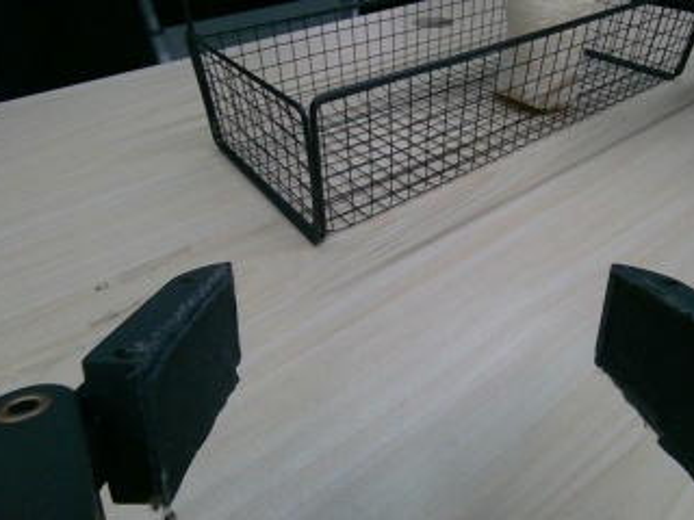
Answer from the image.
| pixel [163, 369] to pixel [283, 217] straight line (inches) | 8.6 |
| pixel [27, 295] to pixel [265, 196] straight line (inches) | 5.4 |
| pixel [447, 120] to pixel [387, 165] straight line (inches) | 3.2 |
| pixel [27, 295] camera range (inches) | 9.9 |
